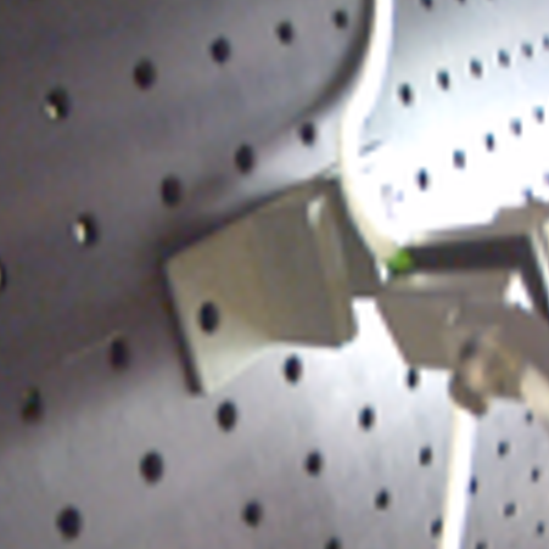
Operator: From the camera, how far is the point at (271, 243)?
(A) 0.271 metres
(B) 0.054 metres
(C) 0.092 metres
(D) 0.158 metres
Robot: (D) 0.158 metres
Operator: Please give distance of the point at (103, 490) from the point at (305, 70).
(A) 0.111 metres
(B) 0.210 metres
(C) 0.058 metres
(D) 0.399 metres
Robot: (A) 0.111 metres
Operator: Do you think the point at (305, 70) or the point at (187, 148) is closer to the camera?
(A) the point at (305, 70)
(B) the point at (187, 148)
Robot: (B) the point at (187, 148)
Operator: Find the distance between the point at (316, 226) and the camera.
(A) 0.145 metres
(B) 0.035 metres
(C) 0.071 metres
(D) 0.294 metres
Robot: (A) 0.145 metres
Operator: 0.3 metres: is the point at (103, 114) farther than that from the camera?
(A) No
(B) Yes
Robot: (A) No
Operator: What is the direct line distance between the point at (271, 243) and the point at (434, 473)?
(A) 0.191 metres
(B) 0.105 metres
Robot: (B) 0.105 metres
Operator: I need to know which is nearer the camera, the point at (434, 473) or the point at (103, 490).
(A) the point at (103, 490)
(B) the point at (434, 473)
Robot: (A) the point at (103, 490)
